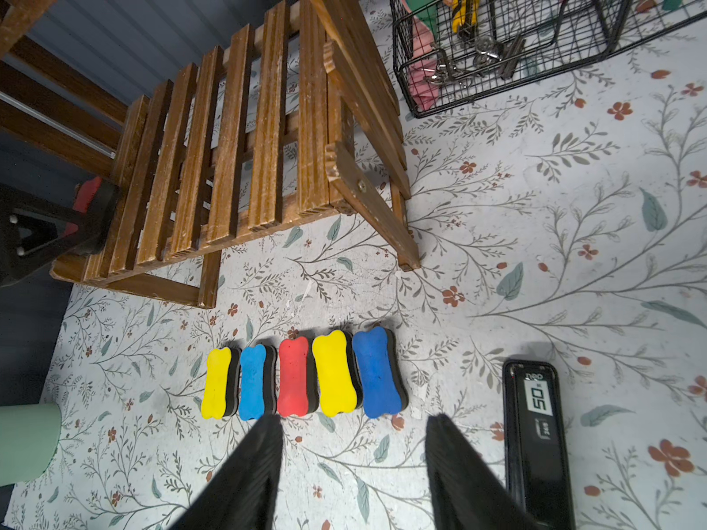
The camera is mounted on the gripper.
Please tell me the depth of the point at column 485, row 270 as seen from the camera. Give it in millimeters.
The camera is 273 millimeters from the point at column 485, row 270.

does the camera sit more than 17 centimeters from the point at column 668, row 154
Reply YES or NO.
YES

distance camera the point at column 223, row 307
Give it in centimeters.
Close to 41.1 centimeters.

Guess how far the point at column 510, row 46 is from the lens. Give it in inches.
I'd estimate 12.4 inches.

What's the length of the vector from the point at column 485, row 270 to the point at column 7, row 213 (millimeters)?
Roughly 362 millimeters in a straight line.

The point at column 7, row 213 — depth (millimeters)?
That's 199 millimeters.

